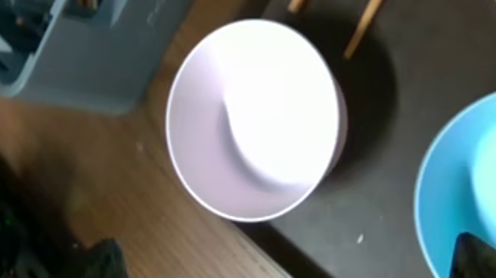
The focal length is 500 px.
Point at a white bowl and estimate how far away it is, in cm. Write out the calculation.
Pixel: (257, 122)
Edges: (187, 56), (316, 185)
Apparent size = √((316 - 187)² + (185 - 56)²) = 182 px
Real size ≈ 11.4 cm
Depth = focal length · real size / apparent size = 500 · 11.4 / 182 = 31.3 cm
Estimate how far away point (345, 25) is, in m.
0.323
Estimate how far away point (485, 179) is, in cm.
26.9
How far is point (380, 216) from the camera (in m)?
0.302
